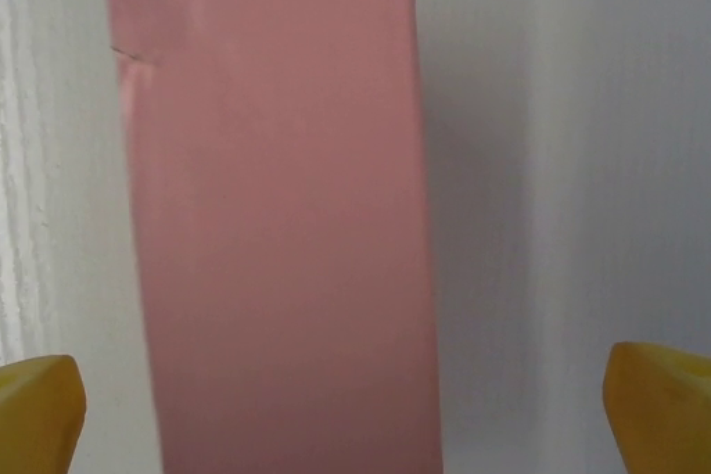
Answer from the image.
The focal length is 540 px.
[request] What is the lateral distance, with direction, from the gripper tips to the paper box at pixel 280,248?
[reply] 0.8 cm to the left
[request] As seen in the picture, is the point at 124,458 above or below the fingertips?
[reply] below
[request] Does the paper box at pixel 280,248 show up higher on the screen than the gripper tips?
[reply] yes
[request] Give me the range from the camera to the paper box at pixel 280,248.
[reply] 7.5 cm
